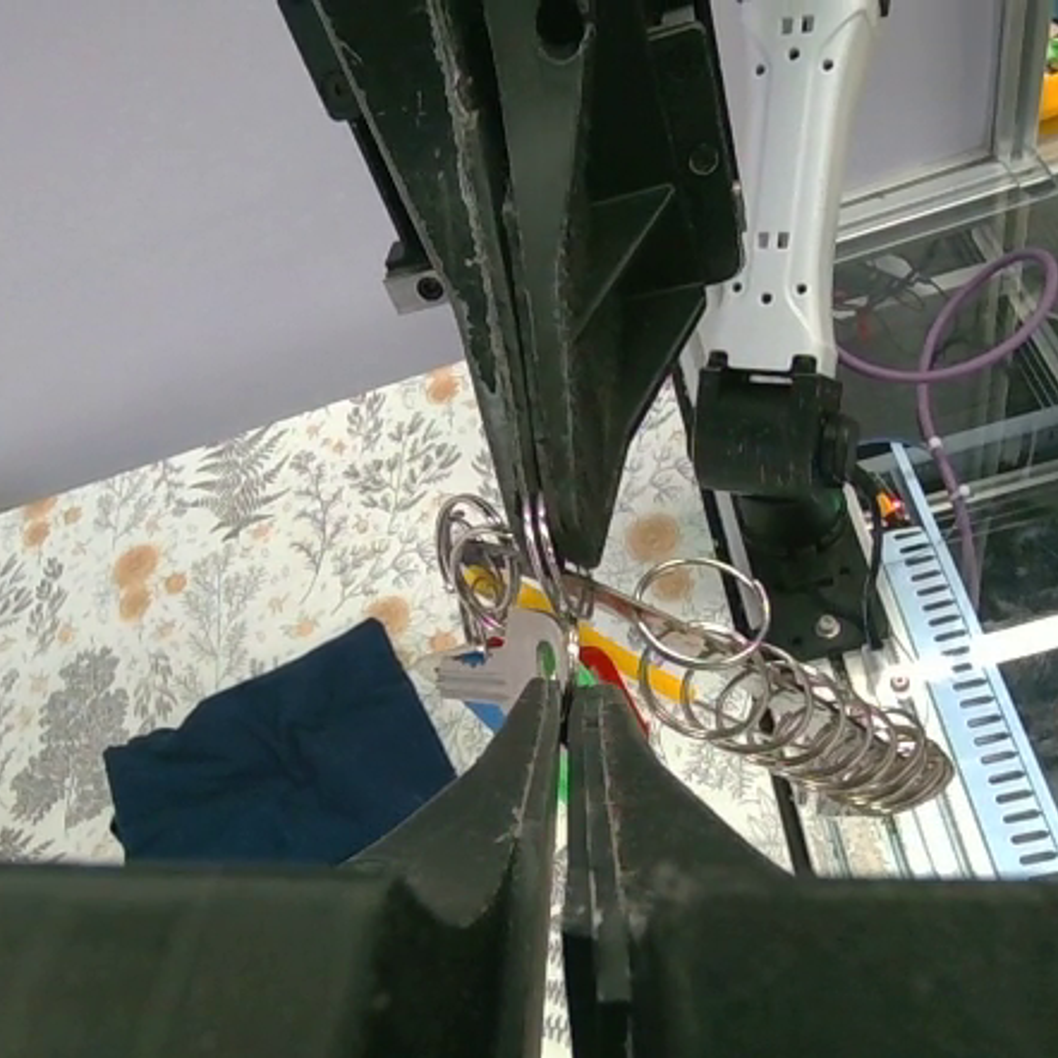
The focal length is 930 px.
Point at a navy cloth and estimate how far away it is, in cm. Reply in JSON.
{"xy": [300, 764], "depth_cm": 59.0}
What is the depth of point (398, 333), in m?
0.834
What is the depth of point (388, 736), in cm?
58.8
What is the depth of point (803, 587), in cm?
57.7
